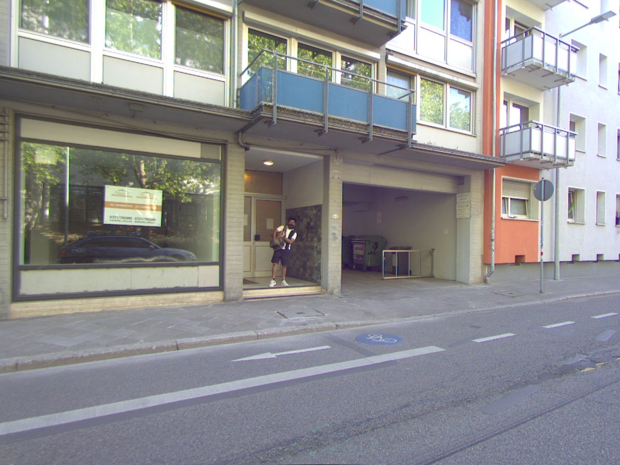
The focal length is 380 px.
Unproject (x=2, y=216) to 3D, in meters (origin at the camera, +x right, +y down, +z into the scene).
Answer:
(-5.11, -0.25, 6.52)

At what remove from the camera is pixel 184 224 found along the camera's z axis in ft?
39.1

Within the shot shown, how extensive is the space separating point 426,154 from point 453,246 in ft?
12.2

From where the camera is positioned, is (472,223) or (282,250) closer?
(282,250)

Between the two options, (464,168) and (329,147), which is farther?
(464,168)

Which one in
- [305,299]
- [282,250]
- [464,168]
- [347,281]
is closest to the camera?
[305,299]

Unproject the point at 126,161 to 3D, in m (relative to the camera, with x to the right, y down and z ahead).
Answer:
(-4.13, -1.54, 8.77)

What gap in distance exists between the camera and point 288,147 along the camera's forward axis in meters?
9.04

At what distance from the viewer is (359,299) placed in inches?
350

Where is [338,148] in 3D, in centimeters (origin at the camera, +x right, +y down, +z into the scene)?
(74, -205, 969)

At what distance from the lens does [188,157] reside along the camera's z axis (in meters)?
8.03

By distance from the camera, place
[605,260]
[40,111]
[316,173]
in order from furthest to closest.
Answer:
[605,260], [316,173], [40,111]

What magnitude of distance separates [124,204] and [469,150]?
8755 millimetres

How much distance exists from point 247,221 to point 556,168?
11645mm

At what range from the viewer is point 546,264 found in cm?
1415

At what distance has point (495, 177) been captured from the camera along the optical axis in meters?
12.4

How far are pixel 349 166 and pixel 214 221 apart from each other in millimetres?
3940

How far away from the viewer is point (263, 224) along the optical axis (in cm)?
1135

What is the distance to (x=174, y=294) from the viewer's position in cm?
784

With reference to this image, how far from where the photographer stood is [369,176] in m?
10.8

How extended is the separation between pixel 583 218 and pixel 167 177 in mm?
15631

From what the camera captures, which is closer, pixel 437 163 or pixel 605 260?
pixel 437 163

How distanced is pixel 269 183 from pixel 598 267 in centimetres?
1464
